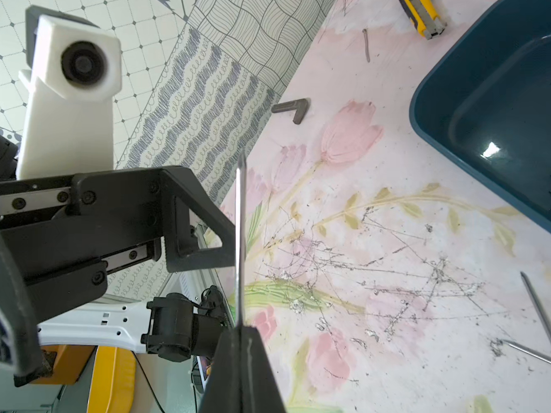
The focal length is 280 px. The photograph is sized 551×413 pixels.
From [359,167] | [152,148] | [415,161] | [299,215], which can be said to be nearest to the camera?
[415,161]

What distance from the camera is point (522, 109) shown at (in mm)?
305

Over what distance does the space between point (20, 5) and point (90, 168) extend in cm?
51.5

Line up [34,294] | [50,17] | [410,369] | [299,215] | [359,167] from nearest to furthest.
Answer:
[50,17]
[34,294]
[410,369]
[359,167]
[299,215]

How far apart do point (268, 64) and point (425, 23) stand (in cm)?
34.5

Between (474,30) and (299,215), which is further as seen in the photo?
(299,215)

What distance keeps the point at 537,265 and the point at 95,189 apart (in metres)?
0.344

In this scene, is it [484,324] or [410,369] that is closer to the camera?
[484,324]

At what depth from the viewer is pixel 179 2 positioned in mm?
510

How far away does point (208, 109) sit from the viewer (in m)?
0.631

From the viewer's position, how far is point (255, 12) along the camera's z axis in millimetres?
585

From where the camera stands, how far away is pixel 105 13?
0.461 meters

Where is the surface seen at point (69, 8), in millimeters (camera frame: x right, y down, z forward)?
(-372, -335, 434)

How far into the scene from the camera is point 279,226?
1.699 feet

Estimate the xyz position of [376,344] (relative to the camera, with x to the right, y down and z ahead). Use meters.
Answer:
(0.109, 0.141, 0.341)

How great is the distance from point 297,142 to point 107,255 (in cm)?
44.2

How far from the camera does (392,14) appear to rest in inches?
18.54

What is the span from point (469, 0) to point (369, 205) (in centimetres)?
27.8

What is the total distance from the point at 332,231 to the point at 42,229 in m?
0.362

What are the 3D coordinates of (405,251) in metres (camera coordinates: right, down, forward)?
(0.145, 0.046, 0.349)

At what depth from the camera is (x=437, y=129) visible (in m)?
0.337

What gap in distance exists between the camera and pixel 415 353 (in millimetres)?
313

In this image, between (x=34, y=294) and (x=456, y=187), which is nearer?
(x=34, y=294)
